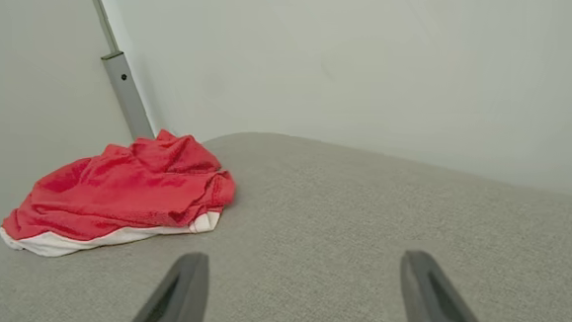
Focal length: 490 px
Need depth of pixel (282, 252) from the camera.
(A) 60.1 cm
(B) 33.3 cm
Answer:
(B)
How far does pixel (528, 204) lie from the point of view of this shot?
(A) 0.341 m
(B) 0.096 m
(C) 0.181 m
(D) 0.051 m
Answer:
(A)
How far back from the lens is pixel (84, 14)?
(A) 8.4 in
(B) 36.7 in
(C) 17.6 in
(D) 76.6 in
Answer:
(B)
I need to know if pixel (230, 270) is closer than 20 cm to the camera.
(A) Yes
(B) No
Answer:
(B)
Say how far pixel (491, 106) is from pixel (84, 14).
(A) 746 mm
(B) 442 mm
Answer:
(A)
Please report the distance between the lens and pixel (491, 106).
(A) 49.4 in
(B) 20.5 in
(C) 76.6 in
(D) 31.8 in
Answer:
(B)
